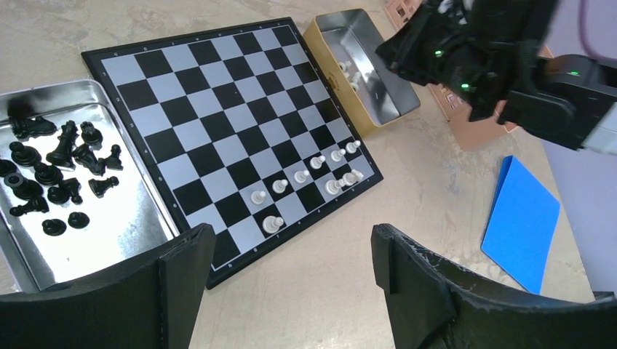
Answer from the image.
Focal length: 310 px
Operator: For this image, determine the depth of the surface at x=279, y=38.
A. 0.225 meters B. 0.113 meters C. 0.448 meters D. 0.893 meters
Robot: C
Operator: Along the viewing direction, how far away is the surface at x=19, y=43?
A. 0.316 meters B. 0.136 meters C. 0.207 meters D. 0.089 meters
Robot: A
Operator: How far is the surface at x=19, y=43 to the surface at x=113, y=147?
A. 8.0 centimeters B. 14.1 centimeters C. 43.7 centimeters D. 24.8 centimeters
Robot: B
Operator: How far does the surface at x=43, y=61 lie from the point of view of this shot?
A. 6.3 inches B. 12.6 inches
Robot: B
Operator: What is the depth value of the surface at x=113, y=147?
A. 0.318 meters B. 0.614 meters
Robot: A
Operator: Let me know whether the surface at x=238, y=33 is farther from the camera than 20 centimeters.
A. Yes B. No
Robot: A
